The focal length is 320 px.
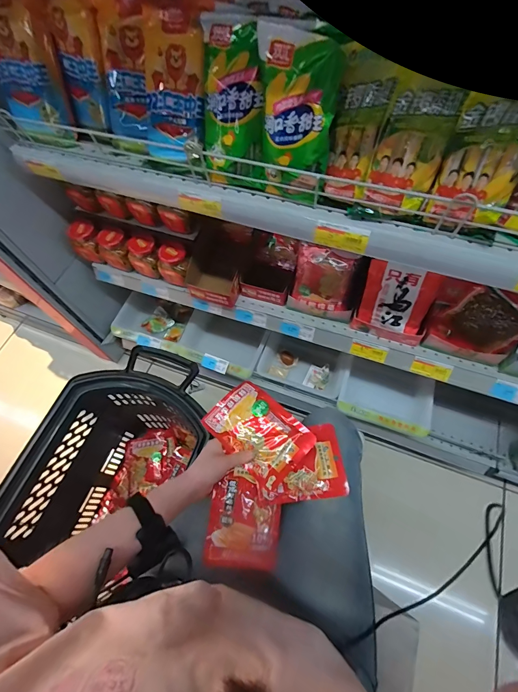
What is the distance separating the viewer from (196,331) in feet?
3.47

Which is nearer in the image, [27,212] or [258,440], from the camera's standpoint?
[258,440]

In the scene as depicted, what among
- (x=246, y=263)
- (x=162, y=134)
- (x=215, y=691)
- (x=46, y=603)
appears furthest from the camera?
(x=246, y=263)

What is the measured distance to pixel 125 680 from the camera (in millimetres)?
207

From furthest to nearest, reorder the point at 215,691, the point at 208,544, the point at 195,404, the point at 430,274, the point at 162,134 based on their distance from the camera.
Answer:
the point at 195,404 → the point at 430,274 → the point at 162,134 → the point at 208,544 → the point at 215,691

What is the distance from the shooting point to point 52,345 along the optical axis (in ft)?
4.17

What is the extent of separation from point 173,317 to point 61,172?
55.2 centimetres

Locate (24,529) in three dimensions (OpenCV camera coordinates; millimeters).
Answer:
(-505, 396, 693)

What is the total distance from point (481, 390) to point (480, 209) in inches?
17.19

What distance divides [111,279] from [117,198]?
9.07 inches

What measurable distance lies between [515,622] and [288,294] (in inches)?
24.96

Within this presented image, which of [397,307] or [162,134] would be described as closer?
[162,134]

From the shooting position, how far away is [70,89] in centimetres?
55.7

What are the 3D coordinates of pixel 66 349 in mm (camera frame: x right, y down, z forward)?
(-767, 12, 1277)

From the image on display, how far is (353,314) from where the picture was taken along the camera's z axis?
0.72 m

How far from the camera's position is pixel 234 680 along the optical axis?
9.15 inches

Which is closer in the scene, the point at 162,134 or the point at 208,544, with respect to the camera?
the point at 208,544

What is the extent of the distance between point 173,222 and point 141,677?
71.8cm

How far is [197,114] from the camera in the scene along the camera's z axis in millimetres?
494

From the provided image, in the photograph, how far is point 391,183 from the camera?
0.43 m

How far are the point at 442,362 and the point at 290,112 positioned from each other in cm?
58.0

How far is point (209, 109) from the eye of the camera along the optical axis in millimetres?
465

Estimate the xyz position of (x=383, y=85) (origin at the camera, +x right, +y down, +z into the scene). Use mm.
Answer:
(149, -311, 384)
